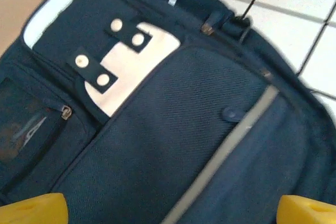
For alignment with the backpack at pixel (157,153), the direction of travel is left.
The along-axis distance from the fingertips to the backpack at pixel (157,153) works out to 121 millimetres.
